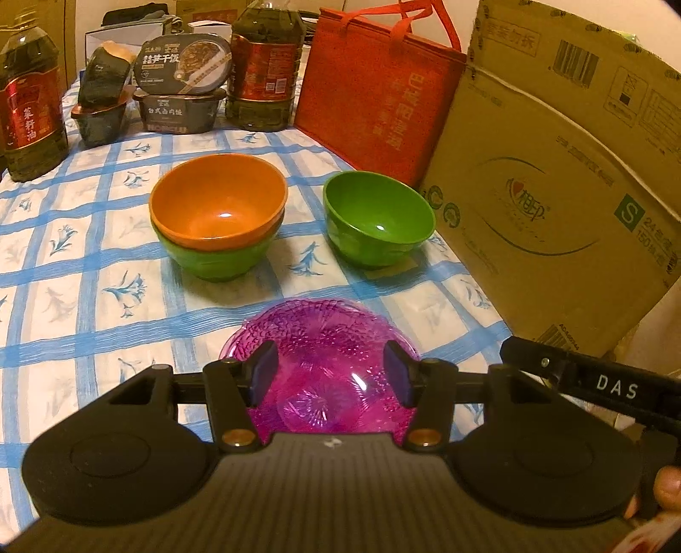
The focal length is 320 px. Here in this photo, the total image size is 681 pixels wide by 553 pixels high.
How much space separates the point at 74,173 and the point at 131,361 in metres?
0.425

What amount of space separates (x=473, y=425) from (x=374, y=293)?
20.2cm

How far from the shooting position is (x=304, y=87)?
2.007ft

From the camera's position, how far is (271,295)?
36.0 cm

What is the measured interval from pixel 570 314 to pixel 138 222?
0.583m

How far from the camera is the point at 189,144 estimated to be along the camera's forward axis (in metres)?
0.547

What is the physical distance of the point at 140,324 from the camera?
293 millimetres

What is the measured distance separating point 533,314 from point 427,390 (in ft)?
1.203

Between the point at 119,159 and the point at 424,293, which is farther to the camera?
the point at 119,159

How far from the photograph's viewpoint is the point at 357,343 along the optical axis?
12.39 inches

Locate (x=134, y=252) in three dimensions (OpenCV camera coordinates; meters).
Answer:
(-0.255, -0.023, 0.352)

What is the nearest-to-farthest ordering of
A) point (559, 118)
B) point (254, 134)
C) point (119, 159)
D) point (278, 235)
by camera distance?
point (559, 118), point (278, 235), point (119, 159), point (254, 134)

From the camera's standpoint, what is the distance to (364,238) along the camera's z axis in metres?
0.352

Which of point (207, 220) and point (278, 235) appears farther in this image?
point (278, 235)

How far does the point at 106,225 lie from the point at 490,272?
22.16 inches

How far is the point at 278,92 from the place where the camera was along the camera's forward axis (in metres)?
0.593

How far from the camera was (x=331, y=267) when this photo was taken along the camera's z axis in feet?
1.342

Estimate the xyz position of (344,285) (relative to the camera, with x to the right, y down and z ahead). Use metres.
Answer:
(0.015, 0.019, 0.394)

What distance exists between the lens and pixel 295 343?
309 millimetres

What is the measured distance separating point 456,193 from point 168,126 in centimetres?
57.5

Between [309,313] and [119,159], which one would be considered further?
[119,159]

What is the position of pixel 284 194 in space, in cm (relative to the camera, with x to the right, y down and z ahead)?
(-5.1, -8.0, 32.7)

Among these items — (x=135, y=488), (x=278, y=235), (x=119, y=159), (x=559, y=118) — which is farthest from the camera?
(x=119, y=159)
